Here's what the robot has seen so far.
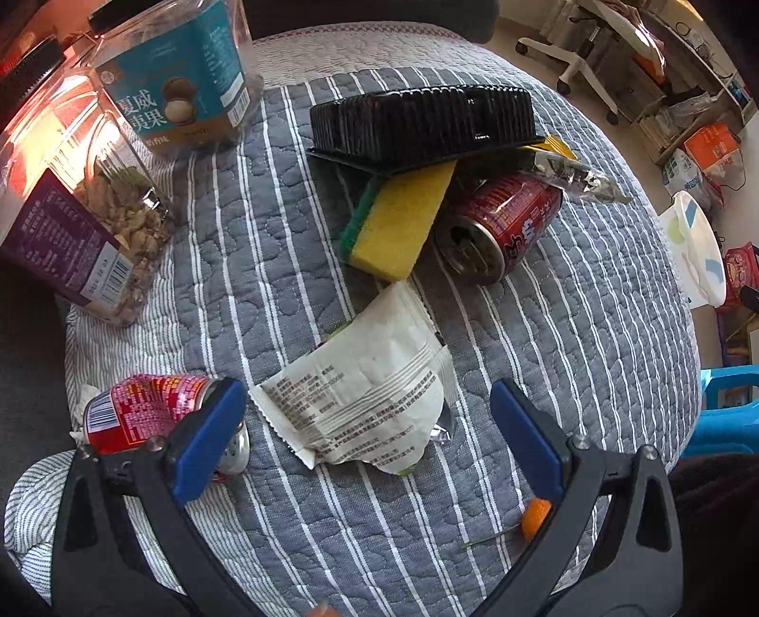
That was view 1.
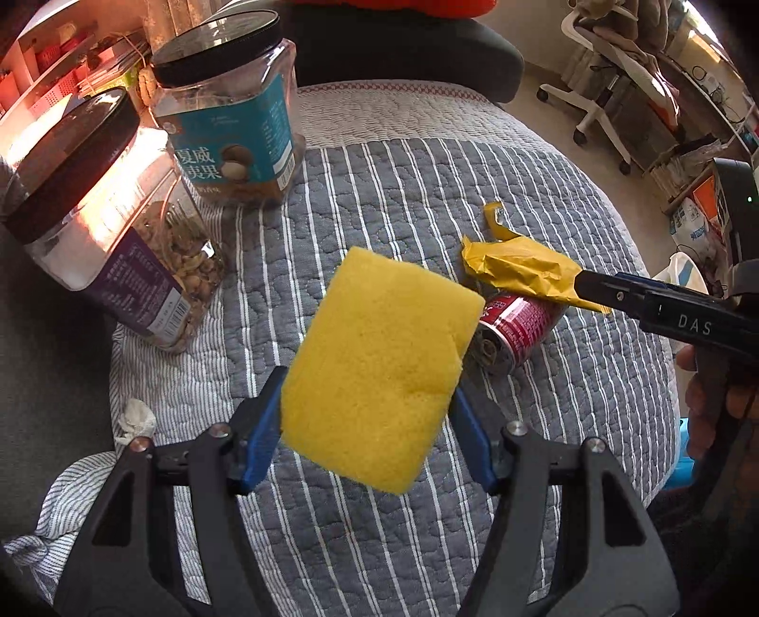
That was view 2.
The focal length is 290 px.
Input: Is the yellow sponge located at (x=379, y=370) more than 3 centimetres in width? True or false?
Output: true
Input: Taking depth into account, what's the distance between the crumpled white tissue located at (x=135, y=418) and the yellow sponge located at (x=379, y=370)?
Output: About 19.8 centimetres, straight-line.
